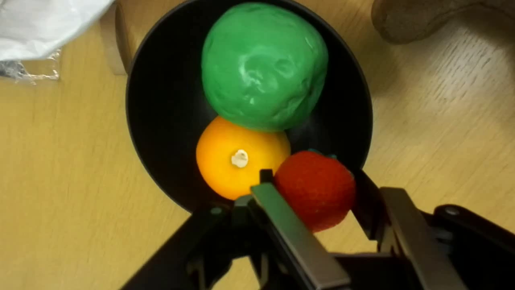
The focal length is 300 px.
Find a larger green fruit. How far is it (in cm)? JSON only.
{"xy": [265, 50], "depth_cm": 15.8}
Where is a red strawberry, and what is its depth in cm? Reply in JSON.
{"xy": [314, 180], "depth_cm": 13.8}
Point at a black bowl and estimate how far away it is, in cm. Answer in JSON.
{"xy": [170, 113], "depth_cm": 24.8}
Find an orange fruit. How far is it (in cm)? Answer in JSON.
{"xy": [238, 151], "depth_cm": 21.5}
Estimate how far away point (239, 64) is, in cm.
16.1
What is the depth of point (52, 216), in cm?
36.5
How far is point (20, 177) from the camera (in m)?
0.350
